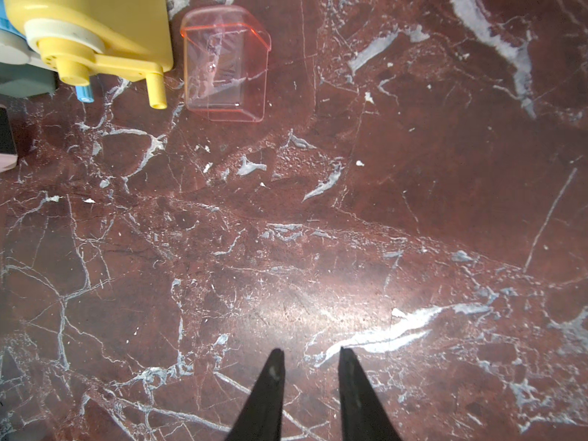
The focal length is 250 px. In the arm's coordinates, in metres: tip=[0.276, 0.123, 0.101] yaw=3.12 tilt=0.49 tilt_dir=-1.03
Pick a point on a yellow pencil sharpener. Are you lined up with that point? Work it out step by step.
Yellow pencil sharpener: pixel (92, 33)
Where the gripper would land: (345, 285)
Gap right in the image ≈ -0.144 m
Gap up in the image ≈ 0.149 m
Image right, in the arm's axes = (cos(yaw), sin(yaw)) = (cos(3.12), sin(3.12)) = (-1.000, 0.022)
Image up, in the arm's axes = (-sin(yaw), cos(yaw)) = (-0.022, -1.000)
Move = gap right × image right + gap up × image up = -0.144 × (-1.000, 0.022) + 0.149 × (-0.022, -1.000) = (0.141, -0.152) m
Target = tip + move = (0.276, 0.123) + (0.141, -0.152) = (0.417, -0.029) m
Distance to move = √(0.141² + (-0.152)²) = 0.207 m
Lined up (within 0.02 m)? 0.207 ≥ 0.02, so no
